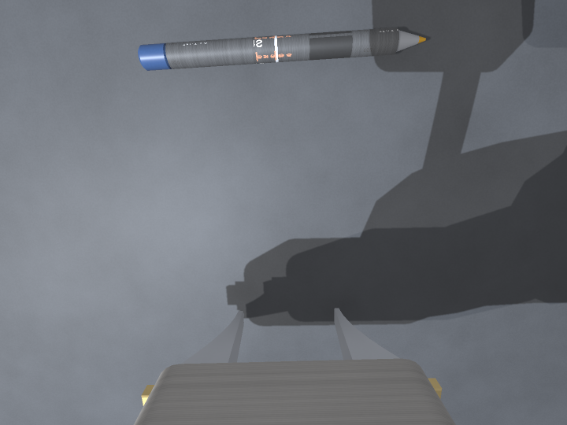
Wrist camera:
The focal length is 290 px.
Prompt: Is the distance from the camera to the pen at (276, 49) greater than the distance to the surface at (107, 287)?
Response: No

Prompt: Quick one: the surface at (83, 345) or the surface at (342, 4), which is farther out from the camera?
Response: surface at (83, 345)

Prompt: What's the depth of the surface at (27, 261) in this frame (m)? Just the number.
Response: 0.17

